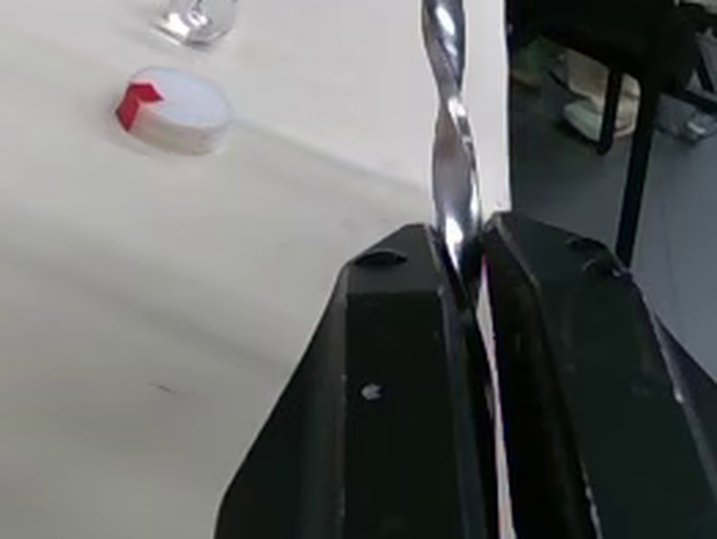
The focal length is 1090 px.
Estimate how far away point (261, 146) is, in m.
0.41
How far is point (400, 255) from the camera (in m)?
0.09
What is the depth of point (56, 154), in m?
0.35
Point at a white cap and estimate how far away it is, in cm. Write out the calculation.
Pixel: (168, 108)
Edge pixels: (124, 90), (226, 131)
Size in the image = √((226 - 124)² + (131 - 90)²) = 110 px
Physical size ≈ 3.9 cm
Distance = focal length × physical size / size in the image = 1090 × 3.9 / 110 = 38.6 cm
